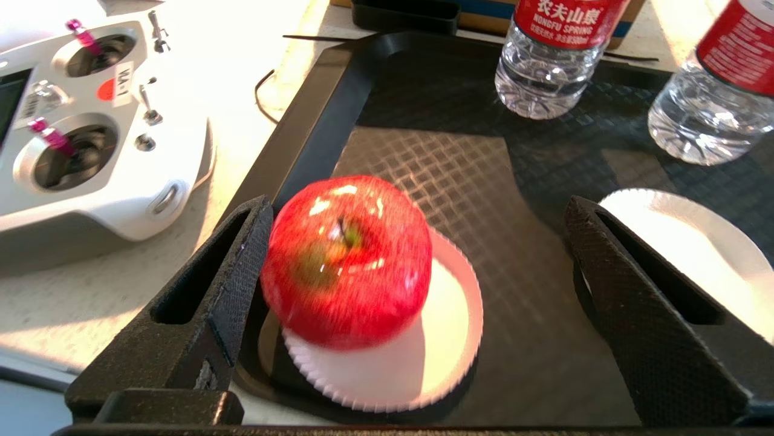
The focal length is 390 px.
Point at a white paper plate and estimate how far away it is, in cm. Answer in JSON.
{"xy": [435, 338], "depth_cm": 20.1}
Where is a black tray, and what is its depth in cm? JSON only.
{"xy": [484, 151], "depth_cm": 28.4}
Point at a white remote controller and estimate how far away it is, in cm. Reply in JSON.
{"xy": [90, 120], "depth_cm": 23.8}
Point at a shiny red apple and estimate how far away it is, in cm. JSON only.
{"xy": [346, 260], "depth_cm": 15.3}
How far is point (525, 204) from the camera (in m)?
0.260
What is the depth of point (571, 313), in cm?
22.0
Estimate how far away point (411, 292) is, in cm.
15.8
